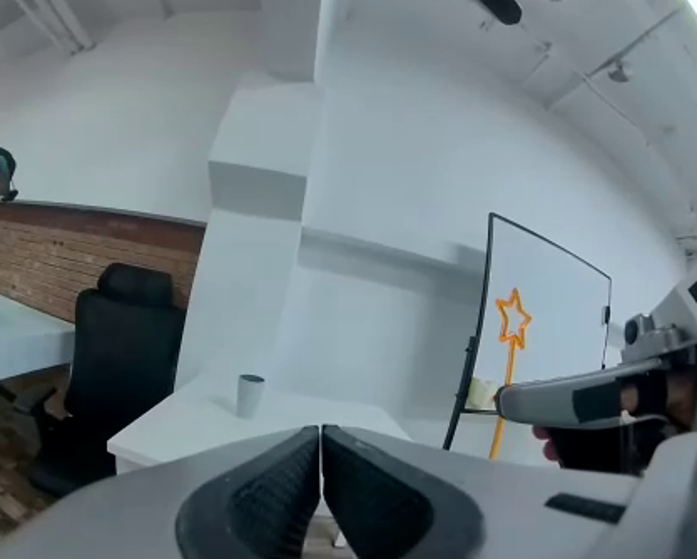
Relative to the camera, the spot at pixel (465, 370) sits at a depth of 0.995 m.
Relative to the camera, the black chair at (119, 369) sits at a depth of 0.779 m.
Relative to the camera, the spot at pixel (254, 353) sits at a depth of 0.954 m.
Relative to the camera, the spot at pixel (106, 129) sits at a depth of 0.979 m.
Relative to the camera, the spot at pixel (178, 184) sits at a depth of 1.037 m.
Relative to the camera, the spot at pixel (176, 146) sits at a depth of 1.059 m.
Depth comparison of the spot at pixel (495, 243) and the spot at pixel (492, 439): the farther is the spot at pixel (492, 439).
